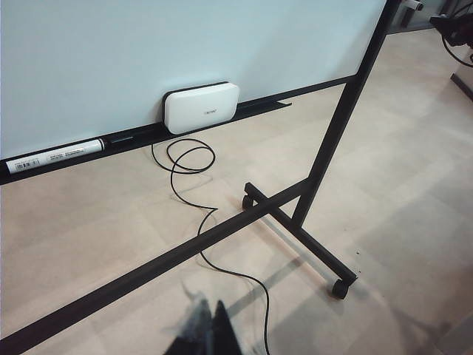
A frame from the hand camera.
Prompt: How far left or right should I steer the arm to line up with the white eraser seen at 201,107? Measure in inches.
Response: left by 2.2

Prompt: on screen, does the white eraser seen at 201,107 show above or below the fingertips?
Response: above

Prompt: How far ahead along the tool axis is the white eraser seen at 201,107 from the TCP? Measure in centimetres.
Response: 42.0

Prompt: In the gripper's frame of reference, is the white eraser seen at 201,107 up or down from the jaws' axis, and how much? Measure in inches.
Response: down by 2.7

